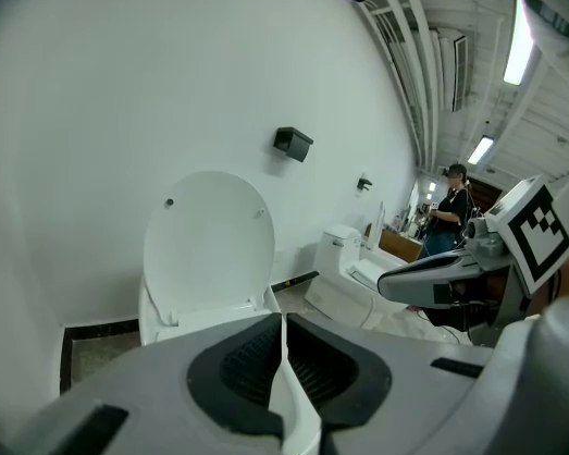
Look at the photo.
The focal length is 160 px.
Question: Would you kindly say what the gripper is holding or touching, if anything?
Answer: A slender white object

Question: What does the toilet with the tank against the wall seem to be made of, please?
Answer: It seems to be made of glossy white ceramic.

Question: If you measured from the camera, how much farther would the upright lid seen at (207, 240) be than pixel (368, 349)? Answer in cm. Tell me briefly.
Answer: I'd say 35.1 cm.

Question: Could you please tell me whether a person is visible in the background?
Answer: Yes, a person is standing in the background on the right.

